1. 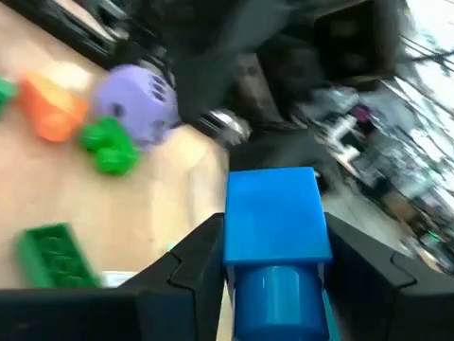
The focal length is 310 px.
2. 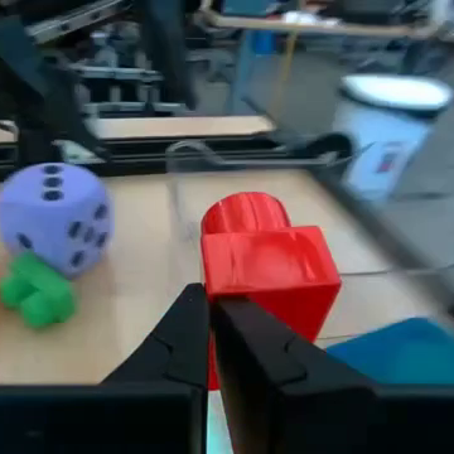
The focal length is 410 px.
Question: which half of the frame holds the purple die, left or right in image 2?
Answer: left

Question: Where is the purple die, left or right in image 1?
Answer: left

